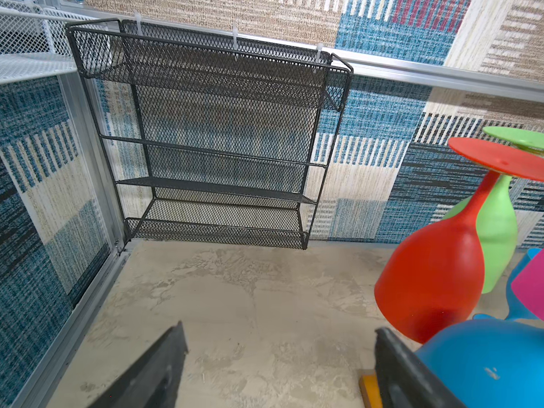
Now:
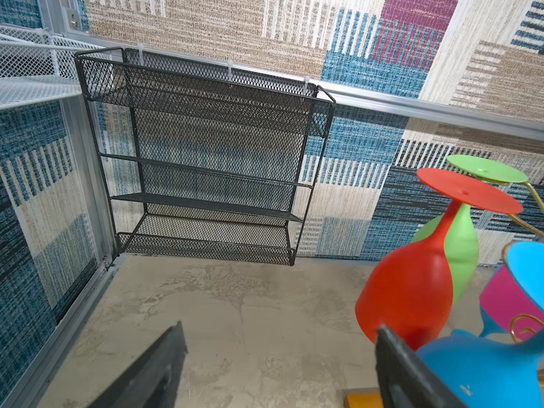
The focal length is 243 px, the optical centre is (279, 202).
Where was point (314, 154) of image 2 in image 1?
[327, 132]
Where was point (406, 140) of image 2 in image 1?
[427, 113]
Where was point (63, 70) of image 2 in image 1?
[58, 46]
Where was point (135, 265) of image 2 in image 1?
[146, 250]
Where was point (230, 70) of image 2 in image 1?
[236, 40]
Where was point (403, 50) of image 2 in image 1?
[428, 9]
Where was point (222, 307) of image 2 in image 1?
[235, 291]
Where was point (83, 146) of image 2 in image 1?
[87, 129]
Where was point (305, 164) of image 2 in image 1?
[317, 143]
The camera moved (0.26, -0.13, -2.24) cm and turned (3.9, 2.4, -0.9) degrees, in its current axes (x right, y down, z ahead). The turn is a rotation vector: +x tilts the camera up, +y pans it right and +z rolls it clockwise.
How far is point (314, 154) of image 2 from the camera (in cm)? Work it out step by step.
In image 1: (327, 132)
Lens distortion: small
With the camera's turn undone = (327, 132) rotated by (-3.9, -2.4, 0.9) degrees = (317, 151)
Shift in x = 317 - 314 = 3 px, too small to triangulate
Estimated depth ≈ 54.4 cm
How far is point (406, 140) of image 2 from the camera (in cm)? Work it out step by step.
In image 1: (427, 113)
Lens distortion: small
With the camera's turn undone = (427, 113) rotated by (-3.9, -2.4, 0.9) degrees = (412, 135)
Shift in x = 412 - 406 = 6 px, too small to triangulate
Estimated depth ≈ 54.8 cm
